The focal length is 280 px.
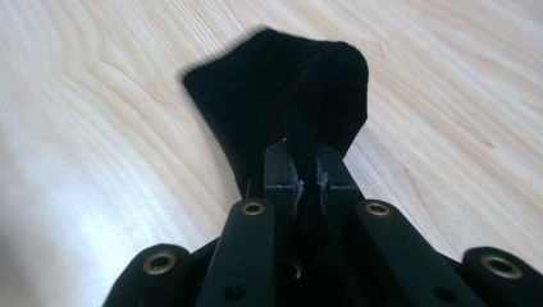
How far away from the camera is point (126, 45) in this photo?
199 mm

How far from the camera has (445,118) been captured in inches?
7.28

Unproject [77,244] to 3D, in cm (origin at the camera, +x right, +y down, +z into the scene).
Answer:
(-10.2, 4.9, 14.6)

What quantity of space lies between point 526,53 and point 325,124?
205 millimetres

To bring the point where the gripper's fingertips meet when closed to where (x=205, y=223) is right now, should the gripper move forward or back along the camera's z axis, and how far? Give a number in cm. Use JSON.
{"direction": "forward", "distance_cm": 4.0}

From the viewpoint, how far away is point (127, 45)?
0.654ft

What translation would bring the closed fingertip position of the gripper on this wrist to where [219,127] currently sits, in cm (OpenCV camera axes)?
(-4.0, -2.2, 5.5)

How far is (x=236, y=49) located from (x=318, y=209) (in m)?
0.150

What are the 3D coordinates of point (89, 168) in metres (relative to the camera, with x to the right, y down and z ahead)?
(-0.107, 0.009, 0.163)

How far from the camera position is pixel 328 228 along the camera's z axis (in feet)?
0.253

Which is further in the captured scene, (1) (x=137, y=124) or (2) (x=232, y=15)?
(2) (x=232, y=15)

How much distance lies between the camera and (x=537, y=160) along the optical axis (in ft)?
0.574

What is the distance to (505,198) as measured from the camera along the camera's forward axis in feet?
0.539

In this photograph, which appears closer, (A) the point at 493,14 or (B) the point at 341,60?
(B) the point at 341,60

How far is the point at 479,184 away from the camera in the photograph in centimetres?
16.7

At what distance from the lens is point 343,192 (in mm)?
75

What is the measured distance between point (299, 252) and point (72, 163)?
0.497 ft

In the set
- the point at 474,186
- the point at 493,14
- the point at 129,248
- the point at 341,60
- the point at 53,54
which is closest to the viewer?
the point at 341,60

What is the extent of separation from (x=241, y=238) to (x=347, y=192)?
0.103ft

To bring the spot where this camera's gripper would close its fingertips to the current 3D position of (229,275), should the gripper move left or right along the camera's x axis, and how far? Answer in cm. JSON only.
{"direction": "left", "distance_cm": 1.6}

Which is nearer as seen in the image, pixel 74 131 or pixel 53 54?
pixel 74 131

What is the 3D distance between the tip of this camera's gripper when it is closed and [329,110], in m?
0.030

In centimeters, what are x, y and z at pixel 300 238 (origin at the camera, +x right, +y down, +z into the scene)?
(0.9, 2.5, 8.1)

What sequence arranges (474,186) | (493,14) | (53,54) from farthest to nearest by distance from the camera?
(493,14)
(53,54)
(474,186)

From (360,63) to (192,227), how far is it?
0.118 m

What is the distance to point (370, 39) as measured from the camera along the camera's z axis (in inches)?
8.26

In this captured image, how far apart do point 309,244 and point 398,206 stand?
10.1 centimetres
